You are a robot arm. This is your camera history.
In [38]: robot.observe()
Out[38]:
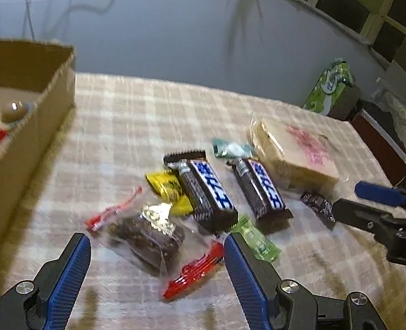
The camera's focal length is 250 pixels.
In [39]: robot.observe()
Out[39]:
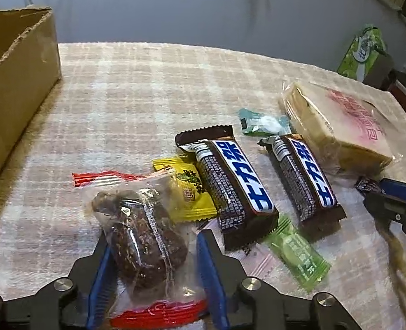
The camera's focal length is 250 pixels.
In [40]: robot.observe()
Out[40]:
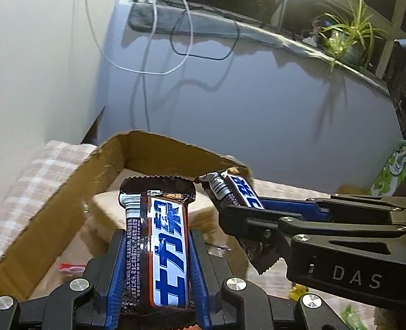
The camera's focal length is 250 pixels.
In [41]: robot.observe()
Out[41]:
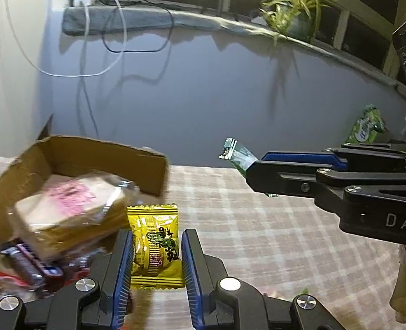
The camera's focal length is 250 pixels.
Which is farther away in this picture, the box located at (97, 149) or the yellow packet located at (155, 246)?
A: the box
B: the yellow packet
A
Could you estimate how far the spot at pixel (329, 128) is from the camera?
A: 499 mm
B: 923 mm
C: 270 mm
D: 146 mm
B
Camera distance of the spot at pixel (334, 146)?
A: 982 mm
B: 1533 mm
A
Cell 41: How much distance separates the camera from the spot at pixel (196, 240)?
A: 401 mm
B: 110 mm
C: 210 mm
B
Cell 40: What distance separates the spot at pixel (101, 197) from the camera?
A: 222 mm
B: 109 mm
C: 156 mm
A
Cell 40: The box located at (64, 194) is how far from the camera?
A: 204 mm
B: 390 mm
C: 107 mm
A
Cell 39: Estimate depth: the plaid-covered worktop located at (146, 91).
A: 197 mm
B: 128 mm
A
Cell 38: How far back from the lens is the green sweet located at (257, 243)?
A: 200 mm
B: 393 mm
A
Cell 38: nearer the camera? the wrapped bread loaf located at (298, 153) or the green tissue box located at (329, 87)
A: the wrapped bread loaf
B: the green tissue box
A
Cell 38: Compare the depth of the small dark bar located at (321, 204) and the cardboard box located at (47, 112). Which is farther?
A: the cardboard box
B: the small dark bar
B
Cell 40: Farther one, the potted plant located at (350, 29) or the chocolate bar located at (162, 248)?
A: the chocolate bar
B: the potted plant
B
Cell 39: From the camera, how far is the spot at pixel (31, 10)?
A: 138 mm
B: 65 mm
A
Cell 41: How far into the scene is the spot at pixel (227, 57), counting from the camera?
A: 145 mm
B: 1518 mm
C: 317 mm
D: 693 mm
D
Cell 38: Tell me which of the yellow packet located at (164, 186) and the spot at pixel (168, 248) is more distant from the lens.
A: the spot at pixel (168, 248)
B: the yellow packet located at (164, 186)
B
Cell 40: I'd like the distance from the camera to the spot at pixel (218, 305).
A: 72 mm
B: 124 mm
A
